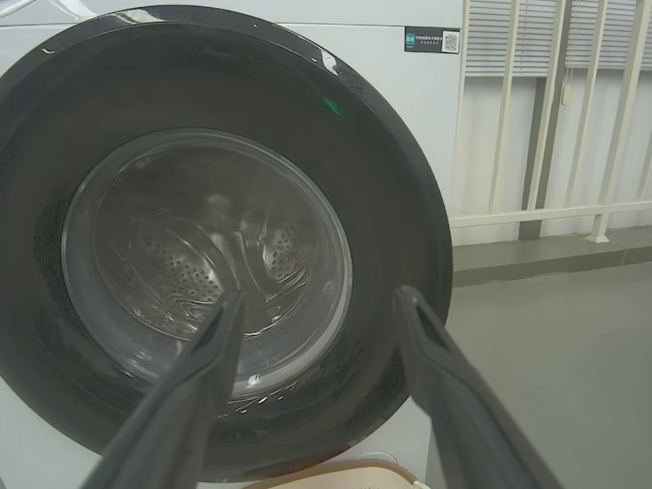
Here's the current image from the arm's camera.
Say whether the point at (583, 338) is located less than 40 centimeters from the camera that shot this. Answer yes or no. No.
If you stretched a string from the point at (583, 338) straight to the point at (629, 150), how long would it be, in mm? ~990 millimeters
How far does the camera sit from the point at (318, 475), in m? Estimated at 0.536 meters.
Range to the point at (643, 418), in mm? It's 783 millimeters away.
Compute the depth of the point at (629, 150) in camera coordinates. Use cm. That's 156.5 centimeters.
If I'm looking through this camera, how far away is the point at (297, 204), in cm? 43.0 centimeters.
